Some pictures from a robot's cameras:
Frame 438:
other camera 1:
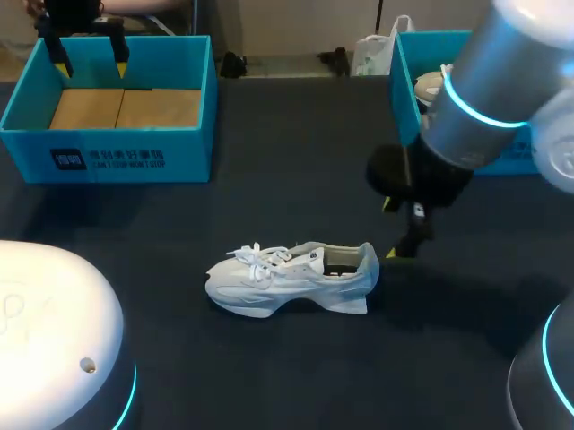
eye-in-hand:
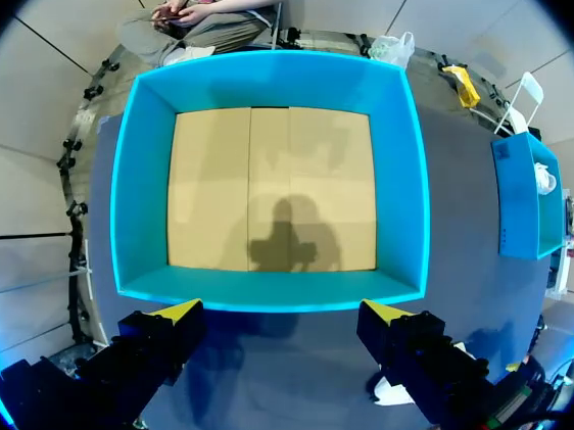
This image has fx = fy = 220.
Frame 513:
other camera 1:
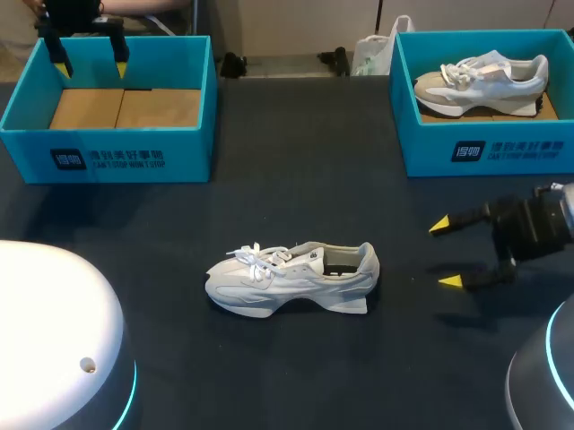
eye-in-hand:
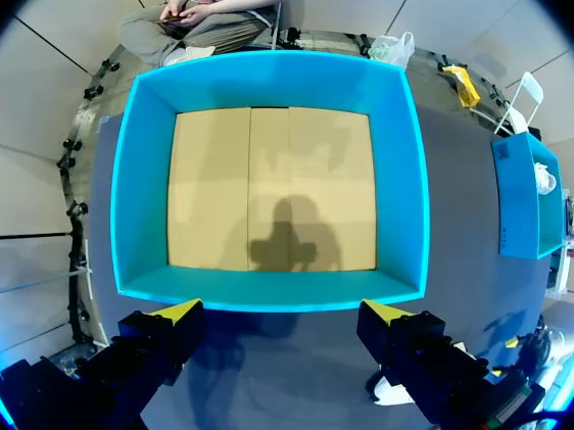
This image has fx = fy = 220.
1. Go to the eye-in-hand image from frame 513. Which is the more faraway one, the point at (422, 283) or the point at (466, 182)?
When the point at (422, 283) and the point at (466, 182) are compared by camera distance, the farther is the point at (466, 182).
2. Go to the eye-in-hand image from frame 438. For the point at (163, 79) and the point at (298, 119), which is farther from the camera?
From the camera's viewpoint, the farther of the point at (163, 79) and the point at (298, 119) is the point at (298, 119).
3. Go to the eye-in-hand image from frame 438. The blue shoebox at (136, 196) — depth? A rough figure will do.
From where the picture was taken, the blue shoebox at (136, 196) is about 25 cm away.
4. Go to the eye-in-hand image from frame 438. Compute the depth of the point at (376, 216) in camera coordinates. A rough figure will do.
The point at (376, 216) sits 34 cm from the camera.
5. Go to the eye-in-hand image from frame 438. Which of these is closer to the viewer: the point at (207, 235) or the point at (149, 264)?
Comparing the point at (207, 235) and the point at (149, 264), the smaller distance from the camera belongs to the point at (149, 264).
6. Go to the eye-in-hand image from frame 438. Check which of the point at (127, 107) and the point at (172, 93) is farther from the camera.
Of the point at (127, 107) and the point at (172, 93), the more distant from the viewpoint is the point at (172, 93).
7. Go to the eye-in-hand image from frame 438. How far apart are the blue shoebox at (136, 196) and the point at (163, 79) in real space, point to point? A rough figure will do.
The 3D distance between the blue shoebox at (136, 196) and the point at (163, 79) comes to 17 cm.
